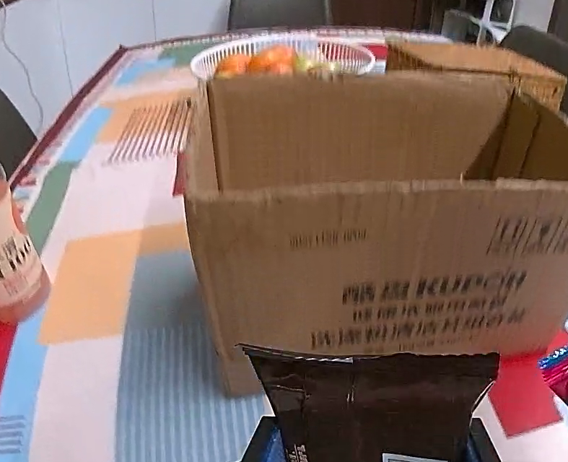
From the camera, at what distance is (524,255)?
0.683 feet

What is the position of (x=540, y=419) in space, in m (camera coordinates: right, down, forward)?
(0.169, 0.122, 0.239)

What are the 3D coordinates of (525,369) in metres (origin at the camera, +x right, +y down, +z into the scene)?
(0.172, 0.095, 0.272)

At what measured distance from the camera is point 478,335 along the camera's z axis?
0.831ft

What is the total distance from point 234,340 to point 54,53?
195.6cm

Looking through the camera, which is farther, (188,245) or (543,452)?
(188,245)

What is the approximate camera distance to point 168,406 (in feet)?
0.88

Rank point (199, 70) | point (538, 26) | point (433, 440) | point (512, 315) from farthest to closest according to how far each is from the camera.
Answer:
point (538, 26) → point (199, 70) → point (512, 315) → point (433, 440)

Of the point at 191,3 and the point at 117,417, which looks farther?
the point at 191,3

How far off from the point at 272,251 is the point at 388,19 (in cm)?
258.2

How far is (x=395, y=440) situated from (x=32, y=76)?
185.3 centimetres

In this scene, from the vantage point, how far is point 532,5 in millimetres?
1740

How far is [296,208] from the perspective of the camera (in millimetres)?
180

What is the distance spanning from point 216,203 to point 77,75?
6.898 feet

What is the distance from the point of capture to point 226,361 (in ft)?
0.79

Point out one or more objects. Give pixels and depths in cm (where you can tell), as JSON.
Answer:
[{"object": "dark brown snack packet", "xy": [376, 461], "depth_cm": 9.6}, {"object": "open cardboard box", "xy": [405, 245], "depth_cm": 19.7}, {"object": "white fruit basket", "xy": [286, 60]}]

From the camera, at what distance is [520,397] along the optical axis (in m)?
0.25

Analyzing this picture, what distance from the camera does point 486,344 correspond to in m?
0.26
